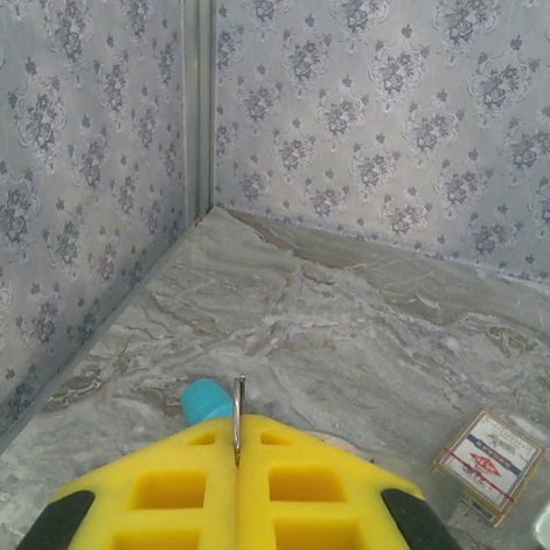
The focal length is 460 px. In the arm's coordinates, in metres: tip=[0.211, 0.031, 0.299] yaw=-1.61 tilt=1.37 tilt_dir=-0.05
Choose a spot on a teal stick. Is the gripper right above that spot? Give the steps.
Teal stick: at (206, 401)
Going straight down, the gripper lands: below the image
Error right in the image ≈ -0.011 m
Error up in the image ≈ 0.195 m
Image right, in the arm's axes = (cos(yaw), sin(yaw)) = (cos(-1.61), sin(-1.61)) = (-0.039, -0.999)
Image up, in the arm's axes = (-sin(yaw), cos(yaw)) = (0.999, -0.039)
Move = error right × image right + error up × image up = -0.011 × (-0.039, -0.999) + 0.195 × (0.999, -0.039) = (0.195, 0.003) m
Target = tip + move = (0.211, 0.031) + (0.195, 0.003) = (0.406, 0.034) m
Length of the move = √(0.195² + 0.003²) = 0.195 m
Lined up (within 0.02 m)? 0.195 ≥ 0.02, so no
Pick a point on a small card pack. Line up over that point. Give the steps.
Small card pack: at (488, 452)
Going straight down, the gripper lands: below the image
Error right in the image ≈ 0.234 m
Error up in the image ≈ 0.167 m
Image right, in the arm's axes = (cos(yaw), sin(yaw)) = (cos(-1.61), sin(-1.61)) = (-0.039, -0.999)
Image up, in the arm's axes = (-sin(yaw), cos(yaw)) = (0.999, -0.039)
Move = error right × image right + error up × image up = 0.234 × (-0.039, -0.999) + 0.167 × (0.999, -0.039) = (0.158, -0.240) m
Target = tip + move = (0.211, 0.031) + (0.158, -0.240) = (0.369, -0.209) m
Length of the move = √(0.158² + (-0.240)²) = 0.287 m
Lined up before the move (within 0.02 m)? 0.287 ≥ 0.02, so no
